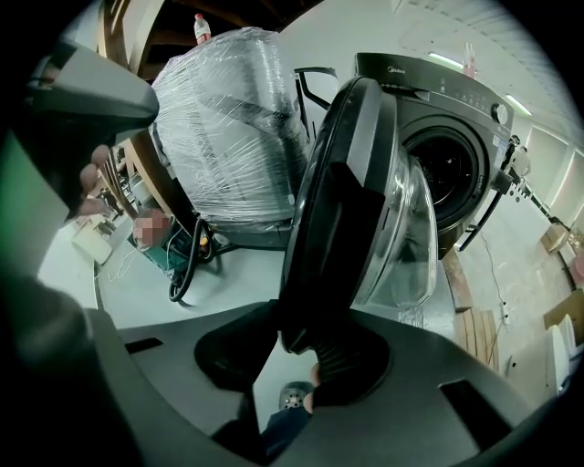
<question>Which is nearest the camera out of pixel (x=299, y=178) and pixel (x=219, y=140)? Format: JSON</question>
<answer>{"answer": "pixel (x=219, y=140)"}</answer>
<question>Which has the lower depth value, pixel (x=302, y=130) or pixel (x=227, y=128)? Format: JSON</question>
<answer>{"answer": "pixel (x=227, y=128)"}</answer>
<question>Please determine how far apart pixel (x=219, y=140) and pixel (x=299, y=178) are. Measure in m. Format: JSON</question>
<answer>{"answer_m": 0.367}</answer>
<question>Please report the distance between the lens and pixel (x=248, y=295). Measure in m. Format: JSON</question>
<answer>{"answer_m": 0.679}</answer>
